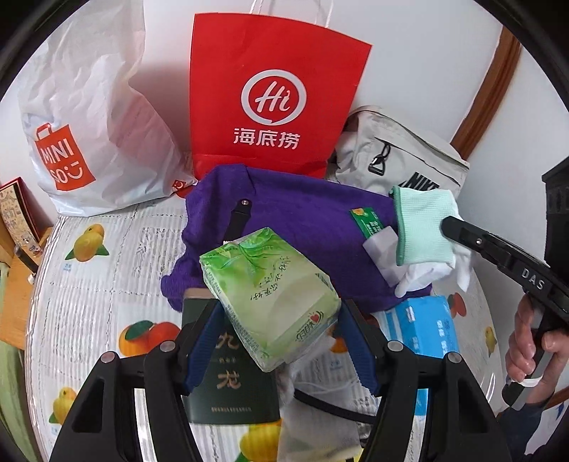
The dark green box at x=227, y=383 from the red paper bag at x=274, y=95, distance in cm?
31.7 cm
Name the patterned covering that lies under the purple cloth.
a fruit-print tablecloth
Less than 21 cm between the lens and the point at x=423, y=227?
yes
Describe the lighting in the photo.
bright and fairly even
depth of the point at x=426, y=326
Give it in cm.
21.1 cm
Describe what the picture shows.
A gripper holds a green soft pack above a cluttered table with a purple cloth, bags and boxes, while another gripper device is held by a hand at the right.
